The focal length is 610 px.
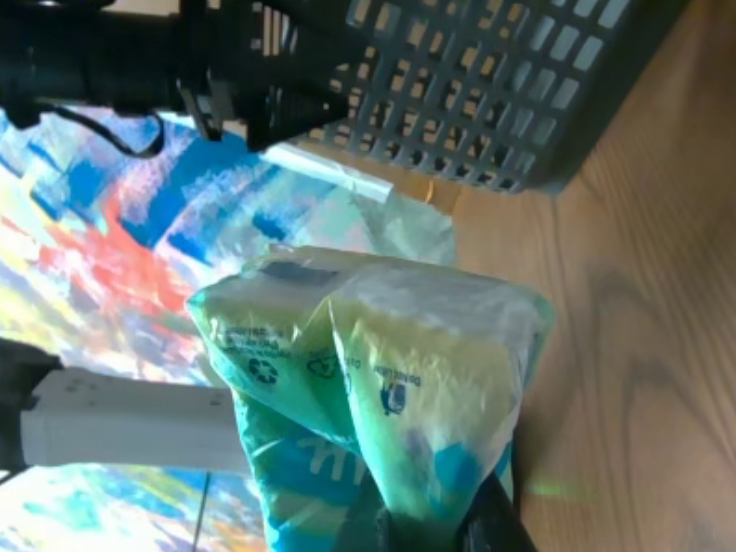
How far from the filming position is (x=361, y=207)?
1.01 m

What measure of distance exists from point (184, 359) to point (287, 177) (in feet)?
1.56

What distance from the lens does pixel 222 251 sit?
3.566 feet

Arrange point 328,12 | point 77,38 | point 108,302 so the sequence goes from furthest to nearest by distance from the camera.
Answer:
point 108,302, point 328,12, point 77,38

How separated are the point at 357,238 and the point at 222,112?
2.230ft

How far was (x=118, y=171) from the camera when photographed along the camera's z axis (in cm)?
104.4

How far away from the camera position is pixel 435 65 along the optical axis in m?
0.48

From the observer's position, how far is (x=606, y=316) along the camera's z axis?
1.368 feet

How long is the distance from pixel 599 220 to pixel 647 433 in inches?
7.80

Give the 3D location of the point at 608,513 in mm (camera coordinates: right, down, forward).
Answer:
(142, 141, 342)

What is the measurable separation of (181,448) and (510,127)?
1.222 ft

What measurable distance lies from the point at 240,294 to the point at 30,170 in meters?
1.13

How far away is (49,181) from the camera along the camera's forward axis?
1.08 metres

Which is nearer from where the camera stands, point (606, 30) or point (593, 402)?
point (593, 402)

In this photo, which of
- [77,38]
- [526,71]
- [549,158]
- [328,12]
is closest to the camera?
[77,38]

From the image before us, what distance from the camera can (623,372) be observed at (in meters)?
0.38

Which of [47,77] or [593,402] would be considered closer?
[47,77]

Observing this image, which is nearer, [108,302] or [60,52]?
[60,52]

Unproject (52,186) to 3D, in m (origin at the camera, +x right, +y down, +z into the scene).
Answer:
(-0.541, -0.153, 1.081)

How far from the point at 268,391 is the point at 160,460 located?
1.300 feet

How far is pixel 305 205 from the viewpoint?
102.1 cm

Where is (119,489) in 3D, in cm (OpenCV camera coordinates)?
(-65.5, 56.8, 163.0)

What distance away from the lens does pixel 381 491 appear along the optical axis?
0.08 meters
